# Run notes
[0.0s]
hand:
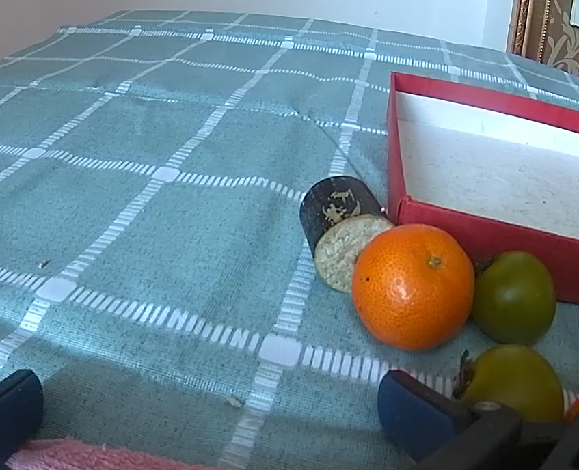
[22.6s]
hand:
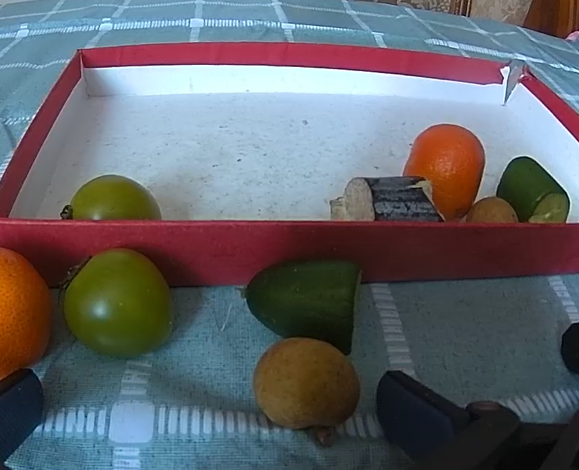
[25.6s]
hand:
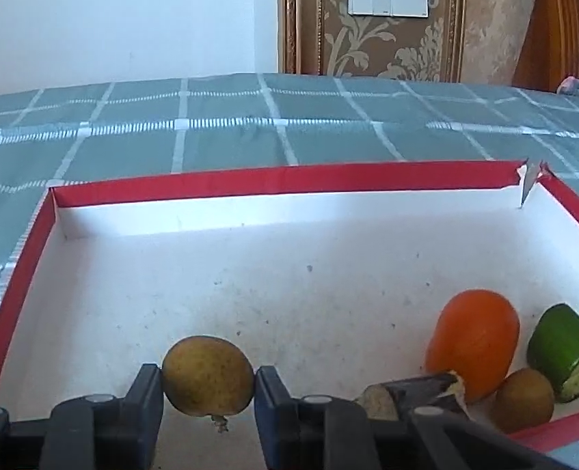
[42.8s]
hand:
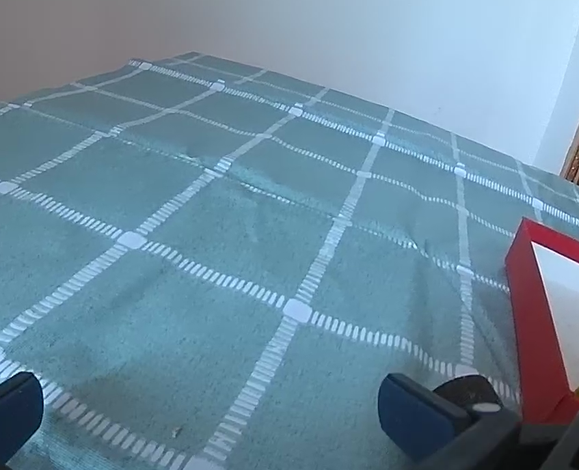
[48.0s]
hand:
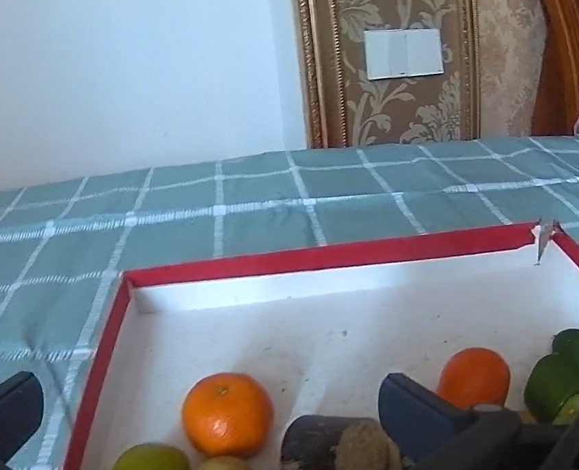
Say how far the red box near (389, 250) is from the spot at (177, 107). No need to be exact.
59 cm.

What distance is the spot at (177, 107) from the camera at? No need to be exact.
82 cm.

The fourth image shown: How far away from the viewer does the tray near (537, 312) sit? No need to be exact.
24 cm.

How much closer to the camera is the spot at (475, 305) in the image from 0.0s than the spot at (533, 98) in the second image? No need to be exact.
15 cm.

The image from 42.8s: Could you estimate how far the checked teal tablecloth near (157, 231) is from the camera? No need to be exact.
25 cm.

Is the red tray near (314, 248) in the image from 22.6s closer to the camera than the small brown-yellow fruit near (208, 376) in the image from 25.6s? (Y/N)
N.

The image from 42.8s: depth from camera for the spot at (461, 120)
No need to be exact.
84 cm.

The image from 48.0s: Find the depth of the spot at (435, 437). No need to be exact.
10 cm.

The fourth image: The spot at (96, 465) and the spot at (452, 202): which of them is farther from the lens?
The spot at (452, 202).

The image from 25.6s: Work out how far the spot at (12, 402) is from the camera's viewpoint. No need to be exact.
17 cm.

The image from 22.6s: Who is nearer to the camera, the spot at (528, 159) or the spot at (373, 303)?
The spot at (373, 303).

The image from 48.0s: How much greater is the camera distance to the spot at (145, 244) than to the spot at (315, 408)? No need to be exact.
18 cm.

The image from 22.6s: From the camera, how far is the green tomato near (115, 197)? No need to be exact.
17 cm.

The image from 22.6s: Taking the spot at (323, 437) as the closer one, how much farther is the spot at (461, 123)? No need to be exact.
18 cm.

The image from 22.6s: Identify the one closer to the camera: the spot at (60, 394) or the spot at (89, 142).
The spot at (60, 394).

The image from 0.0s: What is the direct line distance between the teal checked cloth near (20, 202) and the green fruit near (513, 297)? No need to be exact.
22 cm.

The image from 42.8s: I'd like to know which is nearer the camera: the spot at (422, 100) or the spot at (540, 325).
The spot at (540, 325).

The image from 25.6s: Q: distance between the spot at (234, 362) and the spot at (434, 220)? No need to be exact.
20 cm.

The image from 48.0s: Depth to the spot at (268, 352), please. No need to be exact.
29 cm.

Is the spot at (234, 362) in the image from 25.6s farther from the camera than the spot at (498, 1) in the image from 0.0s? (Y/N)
N.

